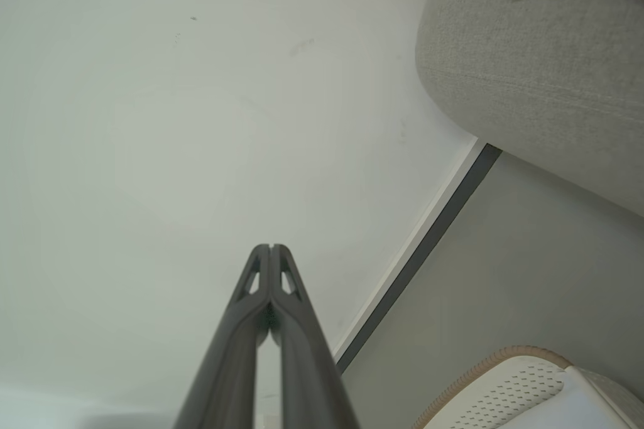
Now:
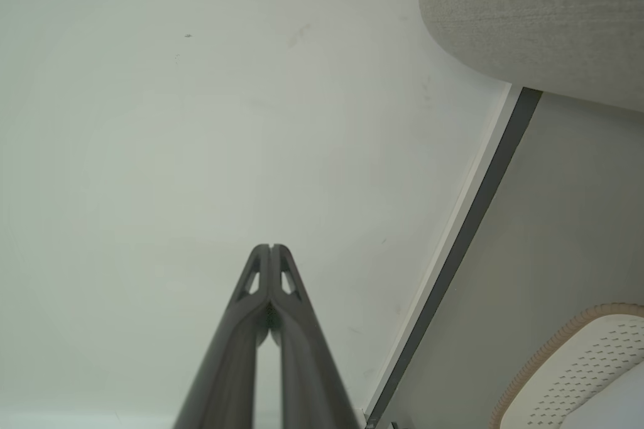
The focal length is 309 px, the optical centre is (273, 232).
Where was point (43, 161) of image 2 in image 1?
[8, 106]
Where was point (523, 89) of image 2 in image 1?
[486, 145]
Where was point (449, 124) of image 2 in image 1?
[418, 162]
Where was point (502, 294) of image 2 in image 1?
[434, 325]
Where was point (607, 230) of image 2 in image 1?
[533, 282]
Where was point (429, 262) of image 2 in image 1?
[376, 284]
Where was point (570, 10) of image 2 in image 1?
[541, 87]
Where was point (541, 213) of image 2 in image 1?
[480, 257]
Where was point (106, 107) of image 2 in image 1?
[91, 66]
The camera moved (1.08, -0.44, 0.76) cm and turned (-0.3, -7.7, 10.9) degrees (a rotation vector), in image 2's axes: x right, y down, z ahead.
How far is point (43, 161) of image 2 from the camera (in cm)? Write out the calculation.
Match in image 1: (8, 106)
Lens distortion: too large to triangulate
Depth: about 52.3 cm
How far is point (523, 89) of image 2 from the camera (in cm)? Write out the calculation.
Match in image 1: (486, 145)
Lens distortion: too large to triangulate
Depth: about 49.5 cm
